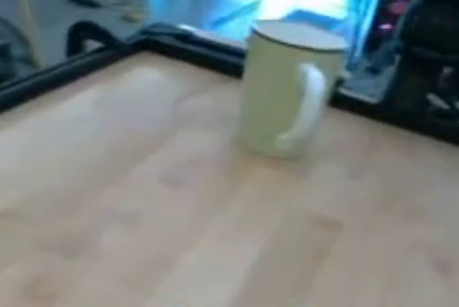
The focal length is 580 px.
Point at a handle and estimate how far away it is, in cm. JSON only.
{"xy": [312, 80], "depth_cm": 51.0}
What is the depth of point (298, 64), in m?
0.520
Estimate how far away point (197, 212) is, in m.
0.481
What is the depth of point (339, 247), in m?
0.468
